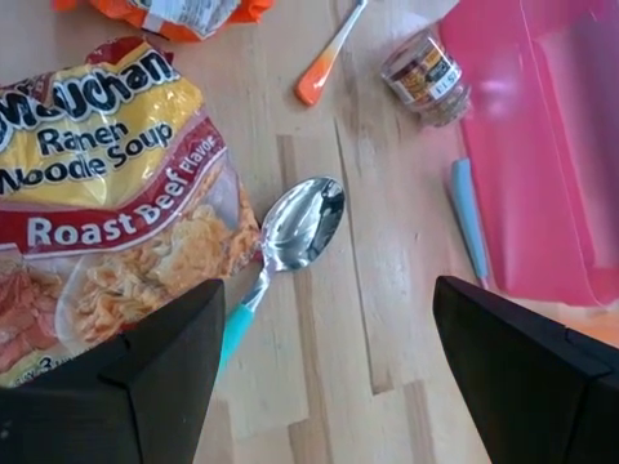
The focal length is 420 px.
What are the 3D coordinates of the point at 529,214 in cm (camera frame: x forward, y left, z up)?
(29.7, -15.4, 1.2)

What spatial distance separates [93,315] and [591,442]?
14.4 centimetres

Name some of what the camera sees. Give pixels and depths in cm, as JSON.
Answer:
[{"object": "teal-handled spoon", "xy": [302, 226], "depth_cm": 21.9}, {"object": "Roast Beef ramen packet", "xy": [83, 221], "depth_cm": 13.9}, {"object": "small jar", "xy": [424, 77], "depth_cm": 27.0}]

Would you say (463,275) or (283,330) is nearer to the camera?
(283,330)

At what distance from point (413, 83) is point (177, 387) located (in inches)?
9.90

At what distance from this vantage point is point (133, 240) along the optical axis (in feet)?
0.490

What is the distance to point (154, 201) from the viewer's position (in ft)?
0.510

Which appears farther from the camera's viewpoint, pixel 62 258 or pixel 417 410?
pixel 417 410

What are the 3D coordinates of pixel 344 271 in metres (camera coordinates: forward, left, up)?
(0.250, -0.021, -0.023)

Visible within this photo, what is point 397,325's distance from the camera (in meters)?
0.265

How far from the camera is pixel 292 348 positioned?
0.222 meters

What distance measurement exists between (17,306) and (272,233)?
0.374 feet

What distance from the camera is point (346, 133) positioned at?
10.58 inches

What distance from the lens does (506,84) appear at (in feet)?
0.981

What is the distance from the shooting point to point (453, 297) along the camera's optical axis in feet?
0.341

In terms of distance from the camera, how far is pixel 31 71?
175mm

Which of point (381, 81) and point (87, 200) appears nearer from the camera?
point (87, 200)

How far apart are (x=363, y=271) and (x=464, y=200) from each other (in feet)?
0.339
